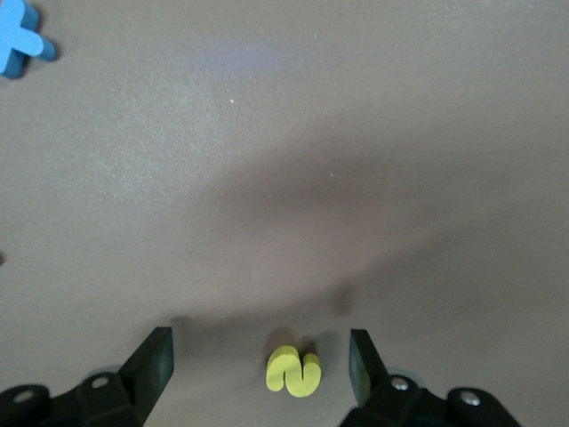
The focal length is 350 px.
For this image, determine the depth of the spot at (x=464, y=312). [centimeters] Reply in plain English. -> From the lens, the spot at (x=464, y=312) is about 16.2 cm away.
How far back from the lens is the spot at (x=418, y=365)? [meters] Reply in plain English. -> Looking through the camera, the spot at (x=418, y=365) is about 0.166 m away.
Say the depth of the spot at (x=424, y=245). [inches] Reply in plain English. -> The z-distance from the camera to the spot at (x=424, y=245) is 6.2 in.
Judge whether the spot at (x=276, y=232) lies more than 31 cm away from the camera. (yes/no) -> no
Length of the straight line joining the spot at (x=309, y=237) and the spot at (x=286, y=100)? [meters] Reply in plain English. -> The estimated distance from the spot at (x=286, y=100) to the spot at (x=309, y=237) is 0.061 m.
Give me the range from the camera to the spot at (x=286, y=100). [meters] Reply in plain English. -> The spot at (x=286, y=100) appears at a camera distance of 0.147 m.
